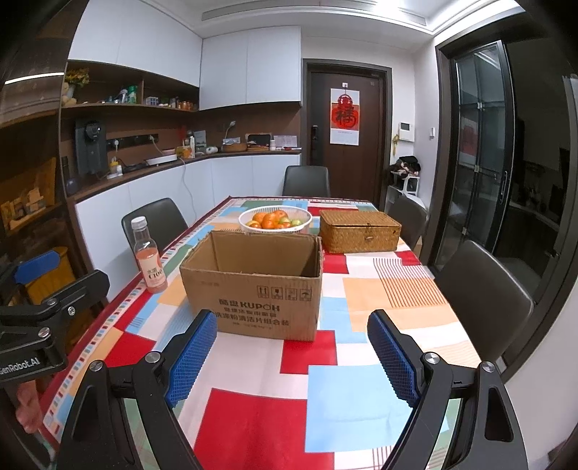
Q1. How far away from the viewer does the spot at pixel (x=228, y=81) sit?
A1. Roughly 163.7 cm from the viewpoint.

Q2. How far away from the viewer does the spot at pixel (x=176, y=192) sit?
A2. Roughly 148.5 cm from the viewpoint.

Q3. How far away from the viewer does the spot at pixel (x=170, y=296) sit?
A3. Roughly 49.0 cm from the viewpoint.

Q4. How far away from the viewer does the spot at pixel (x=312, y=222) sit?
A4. Roughly 93.4 cm from the viewpoint.

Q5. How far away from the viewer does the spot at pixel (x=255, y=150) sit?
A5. Roughly 202.1 cm from the viewpoint.

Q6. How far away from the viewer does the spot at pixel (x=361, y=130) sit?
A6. Roughly 220.7 cm from the viewpoint.

